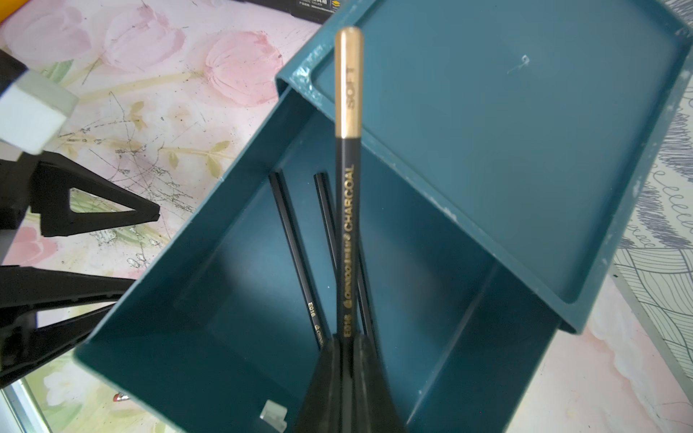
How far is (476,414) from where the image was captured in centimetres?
13.2

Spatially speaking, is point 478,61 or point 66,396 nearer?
point 478,61

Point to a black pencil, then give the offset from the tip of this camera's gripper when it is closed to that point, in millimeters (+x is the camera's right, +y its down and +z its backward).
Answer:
[348, 188], offset (1, -58, 19)

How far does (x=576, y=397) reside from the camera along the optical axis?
1.154 ft

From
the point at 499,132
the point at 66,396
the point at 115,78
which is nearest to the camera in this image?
the point at 499,132

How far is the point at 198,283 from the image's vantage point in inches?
6.44

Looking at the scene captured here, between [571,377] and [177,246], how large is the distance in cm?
52.4

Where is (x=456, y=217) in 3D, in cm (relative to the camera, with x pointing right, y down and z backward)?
(5.2, 0.3, -11.1)

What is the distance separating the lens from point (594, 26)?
0.487 ft

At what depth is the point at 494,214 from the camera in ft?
0.395

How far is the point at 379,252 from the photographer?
0.178 m

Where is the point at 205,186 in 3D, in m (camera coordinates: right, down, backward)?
(-0.178, -0.031, -0.314)

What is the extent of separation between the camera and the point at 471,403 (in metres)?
0.139

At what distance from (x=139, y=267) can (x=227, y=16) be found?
1.116ft

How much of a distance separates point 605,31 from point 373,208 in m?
0.175

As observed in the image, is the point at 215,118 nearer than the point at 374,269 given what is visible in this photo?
No

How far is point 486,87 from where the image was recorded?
130 mm

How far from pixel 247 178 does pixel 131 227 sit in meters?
0.254
